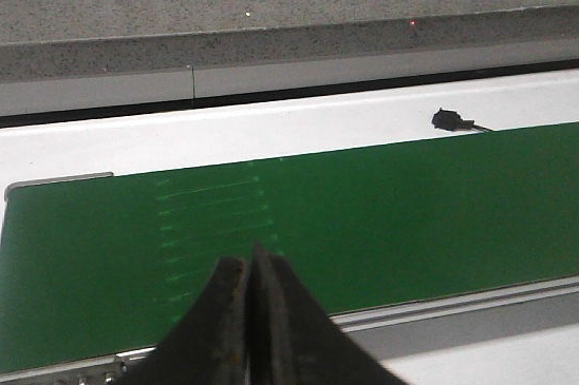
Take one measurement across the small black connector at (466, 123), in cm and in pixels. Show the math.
Actual span ≈ 6.0 cm
Endpoints: (433, 117), (486, 127)
Span in the image = sqrt((486 - 433)^2 + (127 - 117)^2) = 54 px
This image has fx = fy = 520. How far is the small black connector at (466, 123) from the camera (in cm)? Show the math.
Depth = focal length * actual span / span in the image = 520 * 6.0 / 54 = 57.8 cm
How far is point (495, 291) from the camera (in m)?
0.339
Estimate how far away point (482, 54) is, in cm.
62.5
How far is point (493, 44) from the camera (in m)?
0.610
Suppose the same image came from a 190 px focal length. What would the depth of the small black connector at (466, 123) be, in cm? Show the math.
Depth = focal length * actual span / span in the image = 190 * 6.0 / 54 = 21.1 cm
